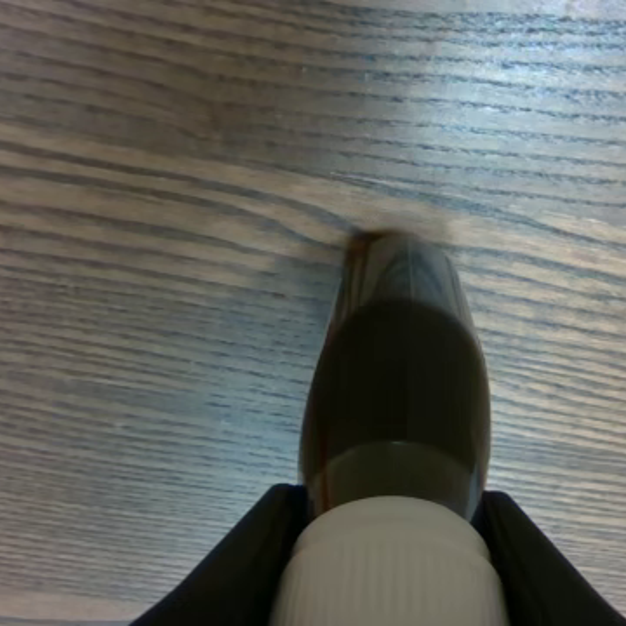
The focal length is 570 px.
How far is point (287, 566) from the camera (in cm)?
7.5
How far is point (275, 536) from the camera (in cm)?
7.4
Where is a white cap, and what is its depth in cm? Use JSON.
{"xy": [388, 567], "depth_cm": 6.7}
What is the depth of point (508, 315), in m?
0.16
